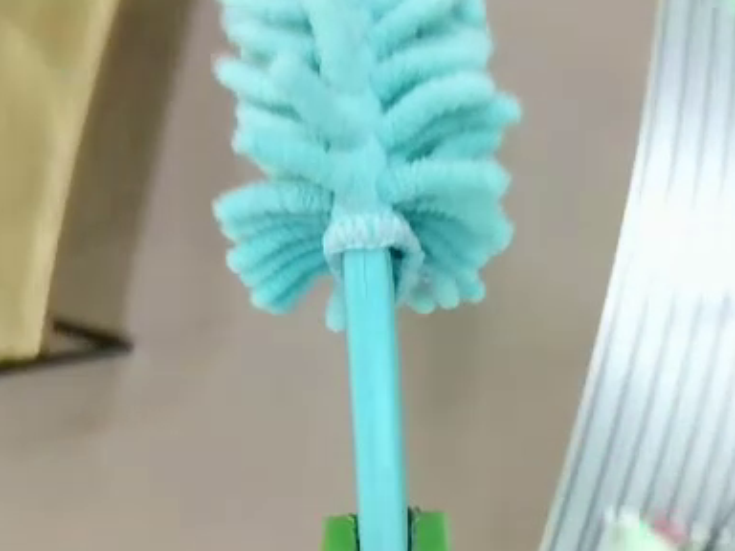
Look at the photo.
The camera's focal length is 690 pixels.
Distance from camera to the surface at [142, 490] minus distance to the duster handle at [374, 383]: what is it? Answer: 0.47 m.
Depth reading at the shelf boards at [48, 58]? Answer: 0.44 m.
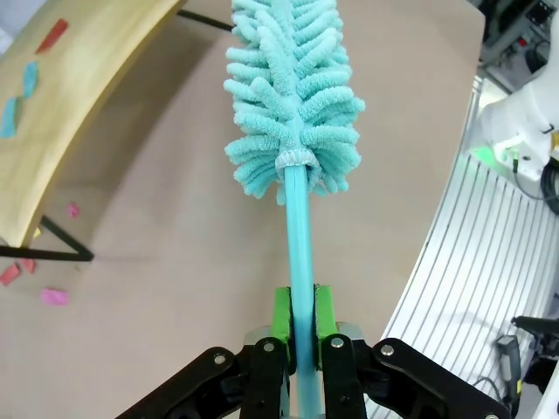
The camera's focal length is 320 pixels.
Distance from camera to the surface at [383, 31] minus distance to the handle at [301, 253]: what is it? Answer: 0.34 m.
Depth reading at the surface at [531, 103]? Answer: 0.45 m.
